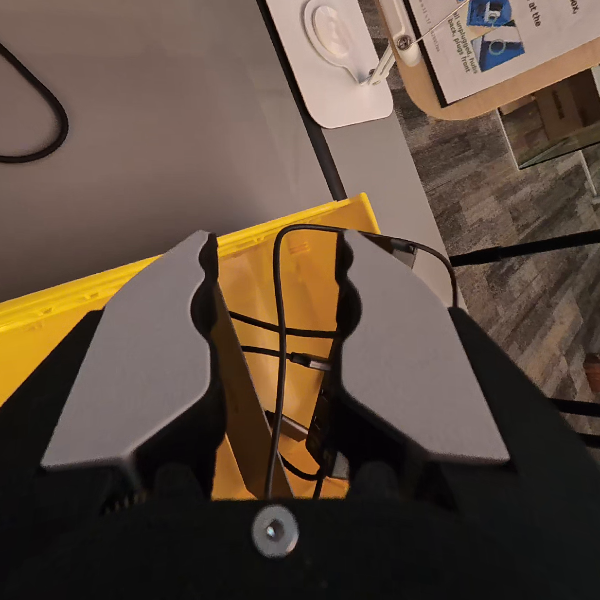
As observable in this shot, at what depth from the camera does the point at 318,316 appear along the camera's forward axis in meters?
0.399

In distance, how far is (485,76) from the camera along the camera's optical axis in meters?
0.304

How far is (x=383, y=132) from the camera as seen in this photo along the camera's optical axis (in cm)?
50.4

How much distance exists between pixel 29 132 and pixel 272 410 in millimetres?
291

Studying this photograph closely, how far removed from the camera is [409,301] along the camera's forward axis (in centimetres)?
9.8

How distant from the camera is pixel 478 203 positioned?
2.109 m

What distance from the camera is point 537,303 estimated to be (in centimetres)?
237.7

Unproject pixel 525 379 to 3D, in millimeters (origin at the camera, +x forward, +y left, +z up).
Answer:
(80, -43, -15)

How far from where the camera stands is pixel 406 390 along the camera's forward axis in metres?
0.077

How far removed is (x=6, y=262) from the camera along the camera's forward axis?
24.6 cm

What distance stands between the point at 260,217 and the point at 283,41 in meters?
0.208

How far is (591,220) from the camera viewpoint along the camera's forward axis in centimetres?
319.3

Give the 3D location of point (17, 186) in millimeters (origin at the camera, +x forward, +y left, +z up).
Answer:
(251, 194, 79)

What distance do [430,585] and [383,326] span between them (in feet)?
0.160

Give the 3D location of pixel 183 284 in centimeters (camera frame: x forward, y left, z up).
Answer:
(10.0, 3.1, 0.5)
